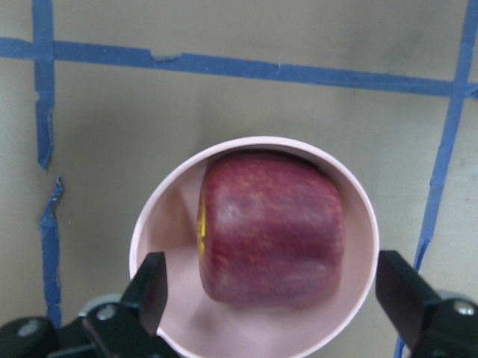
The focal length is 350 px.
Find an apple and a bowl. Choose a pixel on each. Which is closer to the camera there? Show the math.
Apple: at (271, 231), depth ≈ 16.6 cm
Bowl: at (202, 327), depth ≈ 20.4 cm
Comparison: 16.6 < 20.4
Answer: apple
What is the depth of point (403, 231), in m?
0.240
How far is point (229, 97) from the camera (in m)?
0.203
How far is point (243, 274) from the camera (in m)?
0.167
